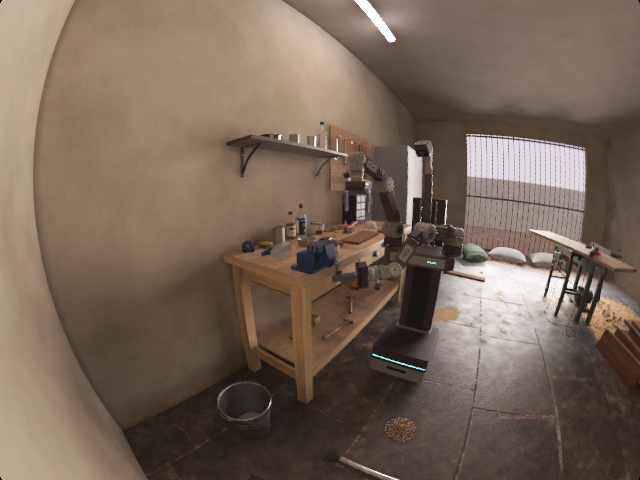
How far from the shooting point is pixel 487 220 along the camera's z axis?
8.167 metres

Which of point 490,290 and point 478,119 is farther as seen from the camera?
point 478,119

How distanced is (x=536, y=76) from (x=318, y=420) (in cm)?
414.0

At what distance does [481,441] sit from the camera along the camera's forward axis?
0.767 meters

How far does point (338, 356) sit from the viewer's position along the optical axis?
170.3 centimetres

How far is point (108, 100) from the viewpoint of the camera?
25.29 inches

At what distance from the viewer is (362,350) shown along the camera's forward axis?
69.53 inches

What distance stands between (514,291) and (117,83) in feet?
14.238

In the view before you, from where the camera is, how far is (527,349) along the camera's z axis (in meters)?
1.399

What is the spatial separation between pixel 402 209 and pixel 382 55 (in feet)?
6.351

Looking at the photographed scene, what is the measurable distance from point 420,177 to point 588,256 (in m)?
2.577

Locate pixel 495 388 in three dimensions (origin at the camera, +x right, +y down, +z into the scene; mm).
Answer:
(1216, 1029, 1121)

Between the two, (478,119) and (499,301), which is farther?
(478,119)

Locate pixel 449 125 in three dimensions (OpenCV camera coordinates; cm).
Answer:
(288.6, -255.2, 439.2)

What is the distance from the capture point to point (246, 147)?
135.1cm

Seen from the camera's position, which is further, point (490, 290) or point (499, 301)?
point (490, 290)

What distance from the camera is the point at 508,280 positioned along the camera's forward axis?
9.545ft

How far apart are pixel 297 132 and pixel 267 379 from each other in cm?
181.6

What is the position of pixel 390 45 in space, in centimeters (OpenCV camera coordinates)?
(76.9, -212.2, 193.7)

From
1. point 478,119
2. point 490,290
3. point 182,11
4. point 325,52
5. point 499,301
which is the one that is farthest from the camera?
point 478,119

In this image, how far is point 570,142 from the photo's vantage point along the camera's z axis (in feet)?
9.027

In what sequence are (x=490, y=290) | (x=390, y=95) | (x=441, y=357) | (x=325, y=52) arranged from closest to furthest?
(x=441, y=357), (x=325, y=52), (x=490, y=290), (x=390, y=95)

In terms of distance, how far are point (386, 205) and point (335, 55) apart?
181.6cm
